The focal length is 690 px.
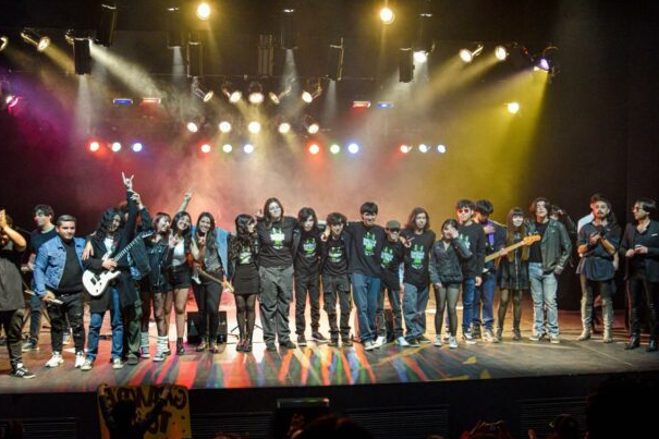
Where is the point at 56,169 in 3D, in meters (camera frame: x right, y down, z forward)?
(-6.80, -1.24, 17.07)

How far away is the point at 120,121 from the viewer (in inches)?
679

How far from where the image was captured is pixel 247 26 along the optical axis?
11.3m

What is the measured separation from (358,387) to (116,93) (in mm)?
11209

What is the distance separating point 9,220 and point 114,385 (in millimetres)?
2474

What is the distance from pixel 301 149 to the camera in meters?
19.0

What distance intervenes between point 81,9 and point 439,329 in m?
7.30

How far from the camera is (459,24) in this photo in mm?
11845

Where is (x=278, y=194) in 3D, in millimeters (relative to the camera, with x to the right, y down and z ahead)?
(-1429, -696, 19211)

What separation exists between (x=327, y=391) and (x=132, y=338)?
3.07 m

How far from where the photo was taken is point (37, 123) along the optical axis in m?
16.4

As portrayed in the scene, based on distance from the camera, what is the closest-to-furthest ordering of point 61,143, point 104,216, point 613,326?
1. point 104,216
2. point 613,326
3. point 61,143

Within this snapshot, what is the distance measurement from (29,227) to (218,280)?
8566 mm

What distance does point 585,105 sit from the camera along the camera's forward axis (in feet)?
46.8

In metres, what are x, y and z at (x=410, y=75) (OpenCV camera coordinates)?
(1.49, -2.66, 12.88)

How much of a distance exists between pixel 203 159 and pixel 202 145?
2.28 feet

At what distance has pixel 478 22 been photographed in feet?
38.7

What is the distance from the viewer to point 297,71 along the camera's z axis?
14453mm

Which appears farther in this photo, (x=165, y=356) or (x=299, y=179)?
(x=299, y=179)

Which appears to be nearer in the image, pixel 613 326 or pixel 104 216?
pixel 104 216

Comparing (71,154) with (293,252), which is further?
(71,154)

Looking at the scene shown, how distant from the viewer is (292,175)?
19.3 meters

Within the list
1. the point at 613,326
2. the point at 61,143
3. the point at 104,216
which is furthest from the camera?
the point at 61,143
